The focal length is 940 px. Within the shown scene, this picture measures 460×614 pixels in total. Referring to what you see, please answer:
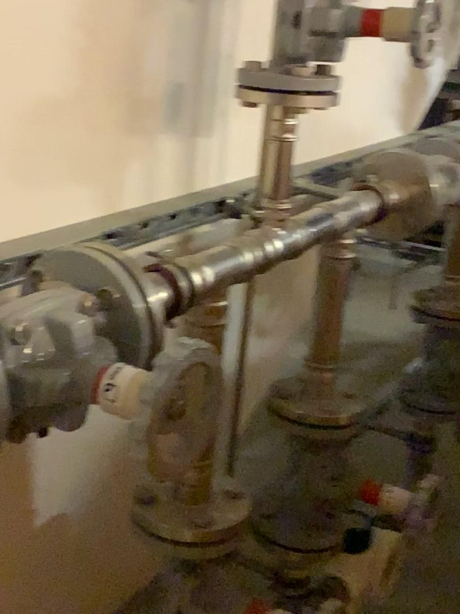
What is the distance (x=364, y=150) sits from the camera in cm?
183

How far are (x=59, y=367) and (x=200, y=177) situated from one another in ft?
2.26

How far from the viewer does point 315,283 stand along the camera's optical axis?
1.84 meters

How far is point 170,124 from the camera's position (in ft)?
4.43

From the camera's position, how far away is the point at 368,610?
2532 millimetres

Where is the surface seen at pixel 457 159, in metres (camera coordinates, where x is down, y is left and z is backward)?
(-0.28, -0.44, -1.82)

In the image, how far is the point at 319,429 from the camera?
1.64m

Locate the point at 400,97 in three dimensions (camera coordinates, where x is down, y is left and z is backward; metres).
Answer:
(-0.46, -0.37, -2.07)

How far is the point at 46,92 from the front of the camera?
111cm

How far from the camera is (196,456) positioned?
96cm

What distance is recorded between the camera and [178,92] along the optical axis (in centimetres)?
135

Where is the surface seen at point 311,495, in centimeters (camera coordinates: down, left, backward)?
(33, -14, -167)

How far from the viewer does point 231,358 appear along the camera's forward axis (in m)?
1.46

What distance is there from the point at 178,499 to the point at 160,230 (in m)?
0.36

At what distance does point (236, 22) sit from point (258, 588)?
84 centimetres
